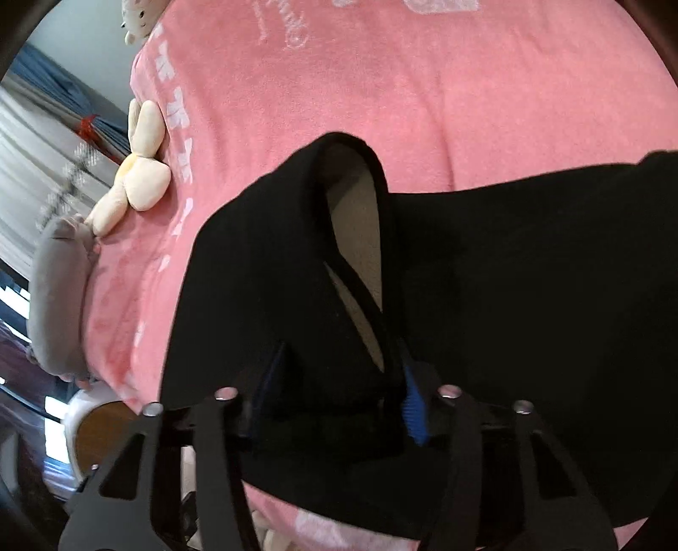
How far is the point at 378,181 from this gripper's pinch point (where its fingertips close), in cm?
9.1

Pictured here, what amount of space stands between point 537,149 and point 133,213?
0.835 meters

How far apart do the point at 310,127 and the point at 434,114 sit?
0.582 feet

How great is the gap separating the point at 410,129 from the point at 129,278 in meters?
0.704

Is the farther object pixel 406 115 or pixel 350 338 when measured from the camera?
pixel 406 115

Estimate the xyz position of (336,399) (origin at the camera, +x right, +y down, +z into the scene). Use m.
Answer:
(0.000, 0.047, 0.091)

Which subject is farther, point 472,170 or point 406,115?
point 406,115

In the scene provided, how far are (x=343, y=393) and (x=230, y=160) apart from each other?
0.464 meters

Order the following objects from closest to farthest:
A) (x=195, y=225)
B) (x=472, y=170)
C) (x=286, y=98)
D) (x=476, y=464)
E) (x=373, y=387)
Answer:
(x=476, y=464) < (x=373, y=387) < (x=472, y=170) < (x=286, y=98) < (x=195, y=225)

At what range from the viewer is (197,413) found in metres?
0.064

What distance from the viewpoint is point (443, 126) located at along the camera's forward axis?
0.723 ft

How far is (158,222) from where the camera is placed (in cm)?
58.9

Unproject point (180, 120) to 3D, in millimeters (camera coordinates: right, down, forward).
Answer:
(-384, -380, 470)

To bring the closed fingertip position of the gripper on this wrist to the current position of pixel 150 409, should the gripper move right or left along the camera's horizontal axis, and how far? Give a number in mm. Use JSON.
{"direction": "left", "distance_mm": 63}

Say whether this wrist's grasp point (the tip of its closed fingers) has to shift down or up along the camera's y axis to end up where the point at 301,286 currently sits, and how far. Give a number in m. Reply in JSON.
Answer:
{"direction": "up", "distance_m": 0.032}

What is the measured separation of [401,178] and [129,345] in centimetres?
69.8

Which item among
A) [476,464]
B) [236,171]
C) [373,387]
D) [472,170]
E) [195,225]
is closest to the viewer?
[476,464]

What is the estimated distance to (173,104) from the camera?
450 millimetres

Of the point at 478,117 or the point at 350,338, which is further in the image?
the point at 478,117

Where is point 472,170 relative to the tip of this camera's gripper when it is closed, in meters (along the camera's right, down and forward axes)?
(0.106, -0.120, 0.046)

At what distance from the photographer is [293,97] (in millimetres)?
334

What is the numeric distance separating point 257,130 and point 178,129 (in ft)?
1.025

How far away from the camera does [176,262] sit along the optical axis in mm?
435

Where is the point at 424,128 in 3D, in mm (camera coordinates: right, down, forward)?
(93, -155, 234)

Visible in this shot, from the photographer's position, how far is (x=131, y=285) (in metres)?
0.525

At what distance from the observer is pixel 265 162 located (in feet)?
1.181

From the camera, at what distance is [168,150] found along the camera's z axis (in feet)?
1.788
